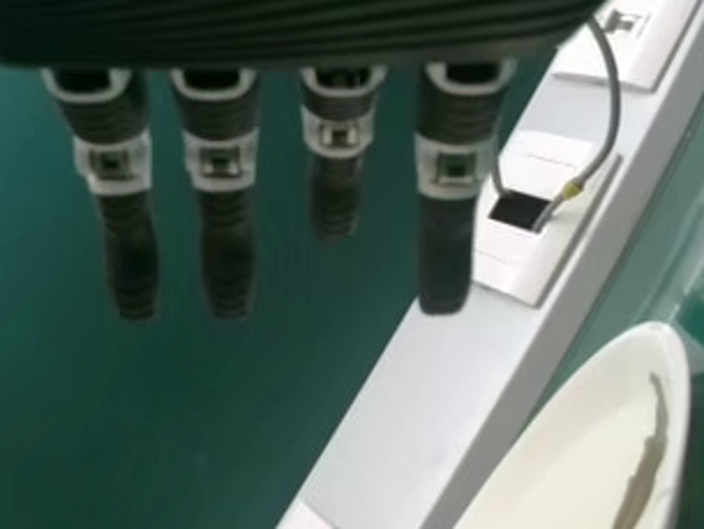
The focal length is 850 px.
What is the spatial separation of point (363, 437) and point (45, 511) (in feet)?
0.944

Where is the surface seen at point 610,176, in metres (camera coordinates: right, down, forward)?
(0.173, -0.057, 0.550)

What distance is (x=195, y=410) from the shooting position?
690mm

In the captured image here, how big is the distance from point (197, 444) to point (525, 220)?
322mm

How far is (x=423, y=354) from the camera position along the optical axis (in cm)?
62.3

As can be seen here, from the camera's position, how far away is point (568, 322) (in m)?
0.542

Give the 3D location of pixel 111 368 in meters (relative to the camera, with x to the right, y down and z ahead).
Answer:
(-0.203, 0.090, 0.698)

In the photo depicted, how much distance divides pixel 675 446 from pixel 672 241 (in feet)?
0.864

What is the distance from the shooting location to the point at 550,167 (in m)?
0.589

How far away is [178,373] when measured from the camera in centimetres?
69.6

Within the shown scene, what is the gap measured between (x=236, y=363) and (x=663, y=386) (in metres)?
0.485

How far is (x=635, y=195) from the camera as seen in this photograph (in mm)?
543

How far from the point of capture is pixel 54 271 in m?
0.714

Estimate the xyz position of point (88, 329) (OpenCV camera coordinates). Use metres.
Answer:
(-0.226, 0.057, 0.705)

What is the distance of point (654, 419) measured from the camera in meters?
0.260

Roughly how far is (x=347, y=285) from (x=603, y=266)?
0.767 ft

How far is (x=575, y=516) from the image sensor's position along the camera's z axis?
0.979 feet

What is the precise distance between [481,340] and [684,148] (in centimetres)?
18.7
